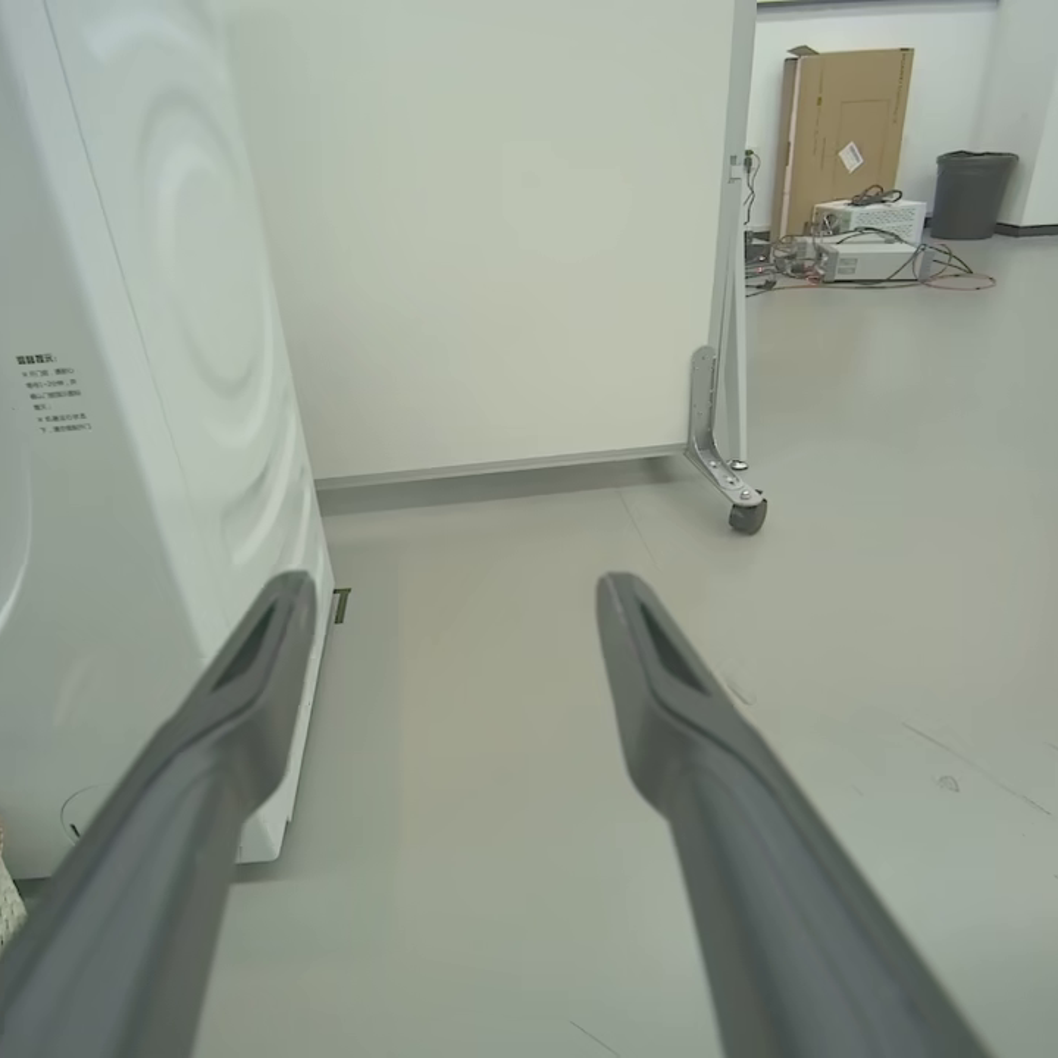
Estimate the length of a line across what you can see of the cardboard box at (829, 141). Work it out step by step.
Real size ≈ 46.3 cm
Edge pixels: (780, 137), (900, 148)
Size in the image = sqrt((900 - 780)^2 + (148 - 137)^2) = 121 px
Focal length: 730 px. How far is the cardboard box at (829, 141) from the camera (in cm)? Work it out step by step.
Depth = focal length * real size / size in the image = 730 * 46.3 / 121 = 279.3 cm
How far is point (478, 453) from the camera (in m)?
1.115
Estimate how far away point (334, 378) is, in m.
1.049
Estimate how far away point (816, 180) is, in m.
2.727
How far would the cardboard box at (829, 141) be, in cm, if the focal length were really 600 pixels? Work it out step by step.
Depth = focal length * real size / size in the image = 600 * 46.3 / 121 = 229.6 cm
